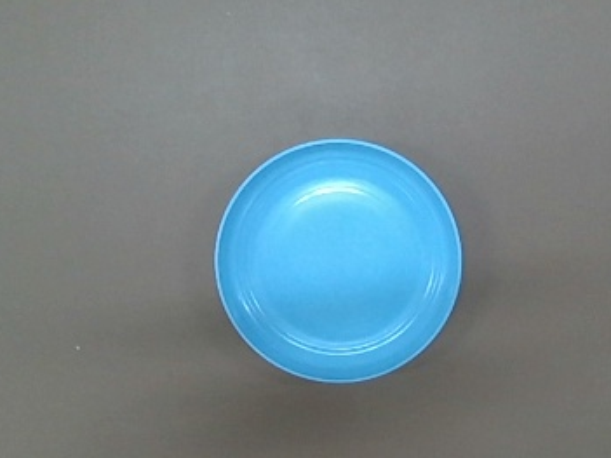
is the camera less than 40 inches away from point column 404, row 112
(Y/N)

Y

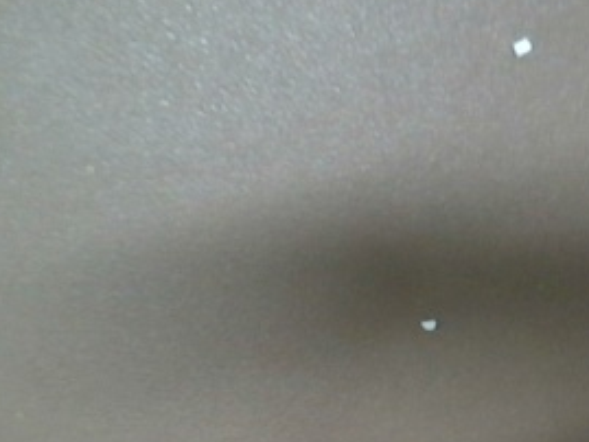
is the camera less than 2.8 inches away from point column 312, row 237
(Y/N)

N

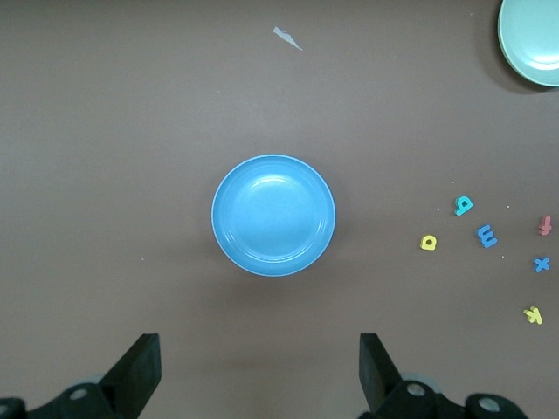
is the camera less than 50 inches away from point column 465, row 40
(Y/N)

Y

